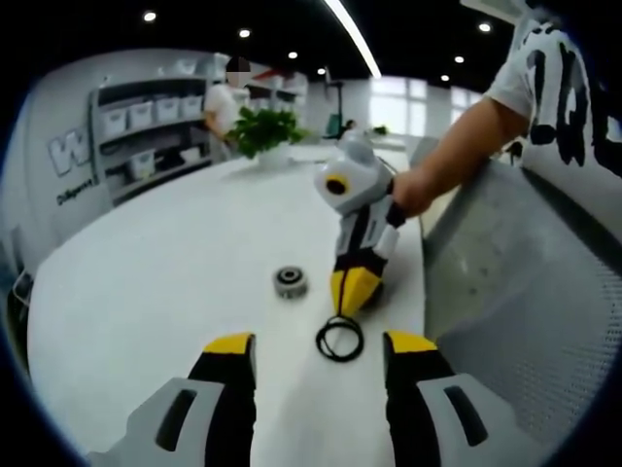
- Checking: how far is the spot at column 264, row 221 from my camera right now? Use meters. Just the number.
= 0.421
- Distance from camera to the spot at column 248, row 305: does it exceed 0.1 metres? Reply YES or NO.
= YES
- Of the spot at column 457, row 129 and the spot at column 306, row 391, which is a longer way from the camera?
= spot at column 457, row 129
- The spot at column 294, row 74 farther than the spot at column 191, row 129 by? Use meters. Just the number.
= 1.140
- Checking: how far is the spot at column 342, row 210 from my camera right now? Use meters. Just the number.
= 0.259
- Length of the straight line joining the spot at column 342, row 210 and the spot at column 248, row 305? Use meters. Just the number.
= 0.164
